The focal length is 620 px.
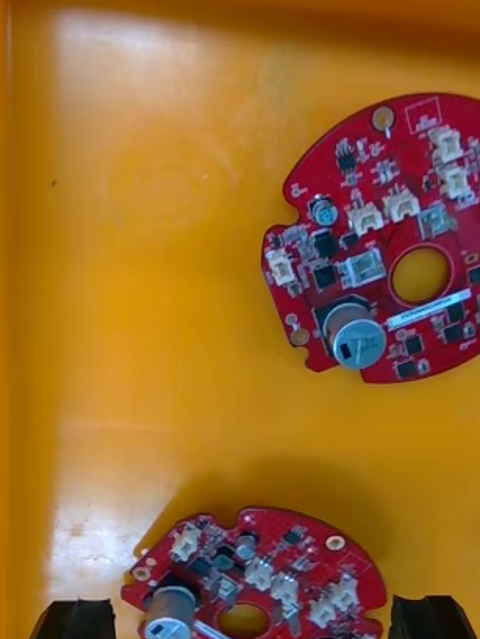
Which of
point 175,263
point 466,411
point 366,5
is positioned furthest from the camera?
point 466,411

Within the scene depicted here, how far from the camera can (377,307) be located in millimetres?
193

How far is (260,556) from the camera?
208mm

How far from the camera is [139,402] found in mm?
204

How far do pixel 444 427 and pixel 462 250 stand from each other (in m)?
0.06

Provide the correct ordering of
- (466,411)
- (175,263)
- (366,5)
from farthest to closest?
(466,411)
(175,263)
(366,5)

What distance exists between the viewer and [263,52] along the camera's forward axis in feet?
0.58

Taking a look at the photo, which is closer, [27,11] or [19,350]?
[27,11]

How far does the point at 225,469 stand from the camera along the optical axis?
8.35 inches

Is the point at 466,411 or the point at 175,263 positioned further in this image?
the point at 466,411

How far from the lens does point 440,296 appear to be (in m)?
0.19

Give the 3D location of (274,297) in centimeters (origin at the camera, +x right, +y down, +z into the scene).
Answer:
(1.1, -0.7, 18.8)

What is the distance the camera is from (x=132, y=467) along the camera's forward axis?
0.21 metres

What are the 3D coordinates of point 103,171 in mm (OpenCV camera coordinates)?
(-40, -44, 183)

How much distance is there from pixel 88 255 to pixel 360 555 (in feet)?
0.44

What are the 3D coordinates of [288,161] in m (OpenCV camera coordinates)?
(0.015, -0.047, 0.184)

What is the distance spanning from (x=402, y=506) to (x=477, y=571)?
4.4 centimetres

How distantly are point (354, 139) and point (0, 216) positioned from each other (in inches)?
4.08

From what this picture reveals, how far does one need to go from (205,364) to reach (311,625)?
105 mm

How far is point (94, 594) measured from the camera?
0.22 meters

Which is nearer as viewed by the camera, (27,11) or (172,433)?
(27,11)

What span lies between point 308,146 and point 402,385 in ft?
0.28

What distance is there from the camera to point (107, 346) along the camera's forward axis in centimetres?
19.8
